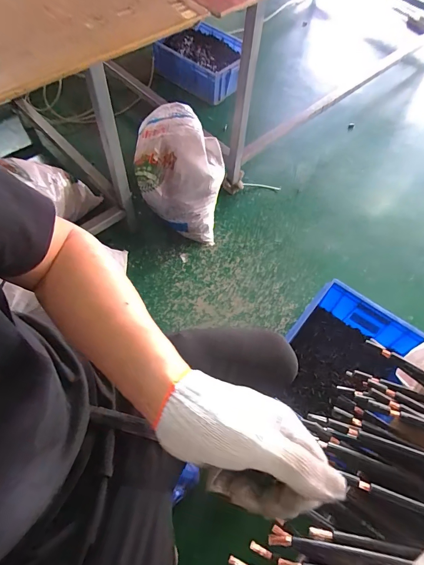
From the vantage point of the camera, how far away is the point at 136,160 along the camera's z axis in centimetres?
134.7

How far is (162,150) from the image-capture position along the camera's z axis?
1.390 meters

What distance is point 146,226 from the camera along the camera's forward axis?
1.561m

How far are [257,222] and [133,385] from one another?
1.270 metres

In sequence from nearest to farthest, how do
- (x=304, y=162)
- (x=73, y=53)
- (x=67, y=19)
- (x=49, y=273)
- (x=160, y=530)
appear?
(x=49, y=273)
(x=160, y=530)
(x=73, y=53)
(x=67, y=19)
(x=304, y=162)

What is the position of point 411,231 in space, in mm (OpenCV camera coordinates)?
(906, -231, 1617)

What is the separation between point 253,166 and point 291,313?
0.786 meters

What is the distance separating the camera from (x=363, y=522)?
307 millimetres

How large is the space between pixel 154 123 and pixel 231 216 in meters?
0.524

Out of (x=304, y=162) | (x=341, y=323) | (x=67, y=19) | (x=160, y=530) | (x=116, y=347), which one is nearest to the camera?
(x=116, y=347)

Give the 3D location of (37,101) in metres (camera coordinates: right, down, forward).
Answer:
(-0.894, -0.925, 1.817)

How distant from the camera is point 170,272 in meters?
1.379

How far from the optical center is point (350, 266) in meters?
1.399

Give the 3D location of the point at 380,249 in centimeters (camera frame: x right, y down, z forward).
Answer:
(73.1, -14.2, 154.2)

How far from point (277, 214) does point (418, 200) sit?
29.88 inches

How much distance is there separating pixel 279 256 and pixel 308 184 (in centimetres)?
47.2

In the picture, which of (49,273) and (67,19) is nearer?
(49,273)

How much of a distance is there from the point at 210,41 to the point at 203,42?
0.139 feet

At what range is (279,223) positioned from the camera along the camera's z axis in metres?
1.496

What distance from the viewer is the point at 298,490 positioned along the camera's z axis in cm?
23.5

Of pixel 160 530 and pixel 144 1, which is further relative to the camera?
pixel 144 1

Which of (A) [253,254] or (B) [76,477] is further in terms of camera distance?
(A) [253,254]

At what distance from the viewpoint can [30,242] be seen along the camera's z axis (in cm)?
33.1
